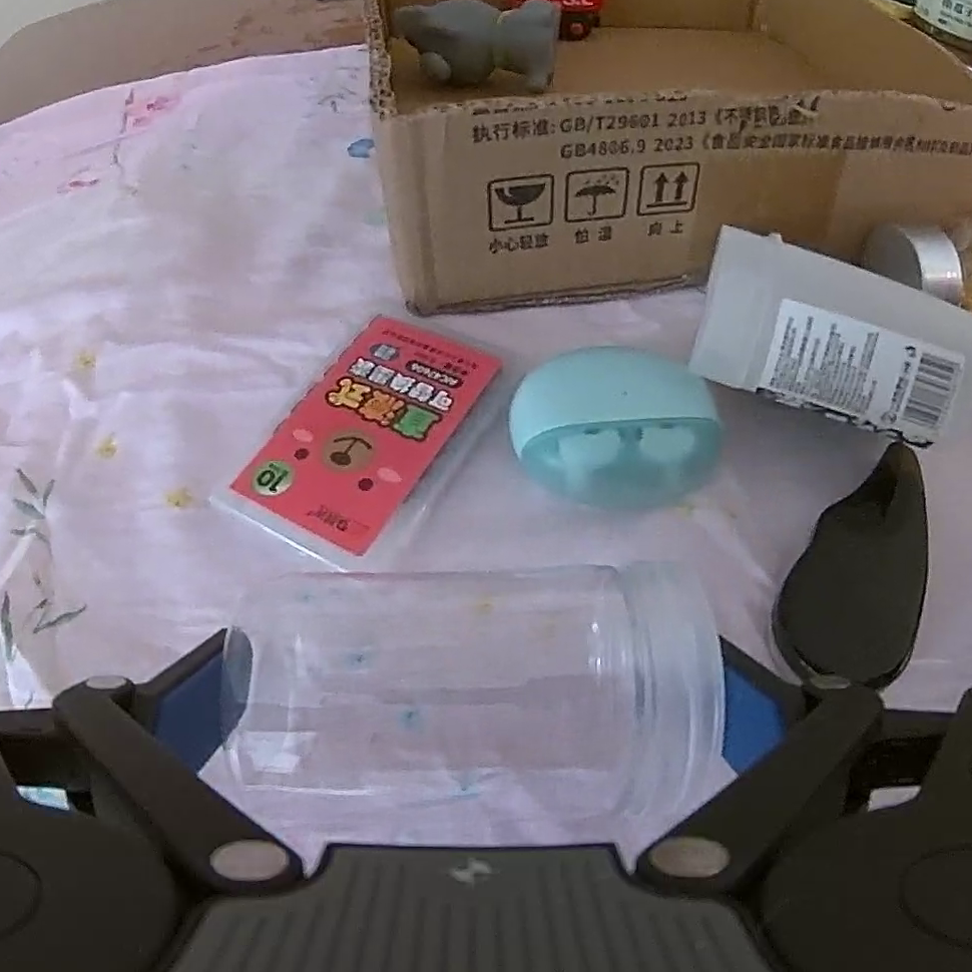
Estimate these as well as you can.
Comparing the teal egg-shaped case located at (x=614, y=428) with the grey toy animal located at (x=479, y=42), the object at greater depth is the grey toy animal.
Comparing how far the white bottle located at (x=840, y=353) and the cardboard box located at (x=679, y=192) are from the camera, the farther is the cardboard box.
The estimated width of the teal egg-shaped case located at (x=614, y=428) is 5.9cm.
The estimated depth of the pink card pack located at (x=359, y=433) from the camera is 20.6cm.
